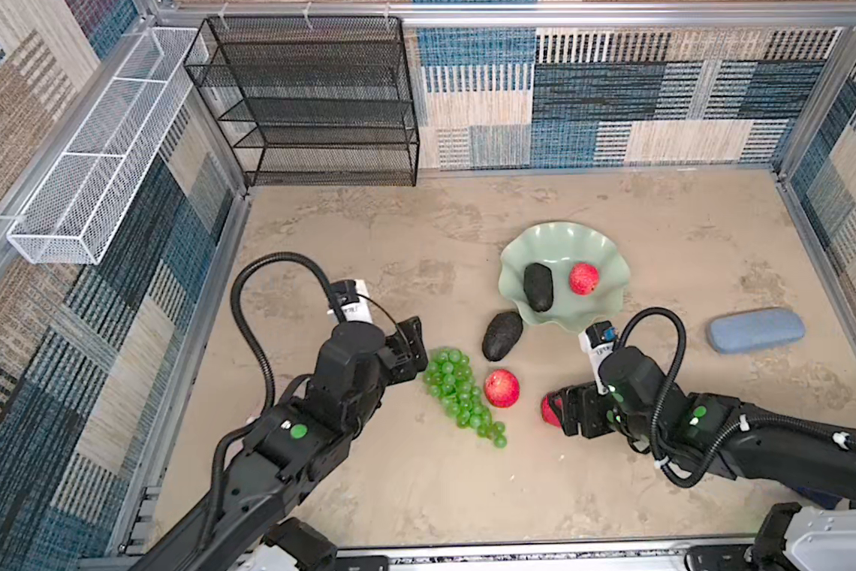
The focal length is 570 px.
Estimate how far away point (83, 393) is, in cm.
79.3
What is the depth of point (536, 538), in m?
0.80
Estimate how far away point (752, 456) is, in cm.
57.1
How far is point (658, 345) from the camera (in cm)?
97.3
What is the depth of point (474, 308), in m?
1.03
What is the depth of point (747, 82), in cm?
111.5
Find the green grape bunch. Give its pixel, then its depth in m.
(447, 374), 0.887 m
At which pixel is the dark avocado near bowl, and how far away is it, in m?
(504, 330), 0.933 m
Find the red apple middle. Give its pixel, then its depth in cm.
(501, 388), 87.6 cm
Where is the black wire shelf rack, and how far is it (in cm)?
(297, 101), 112.4 cm
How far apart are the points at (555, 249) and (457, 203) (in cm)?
23.9
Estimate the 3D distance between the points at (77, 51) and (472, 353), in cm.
72.9
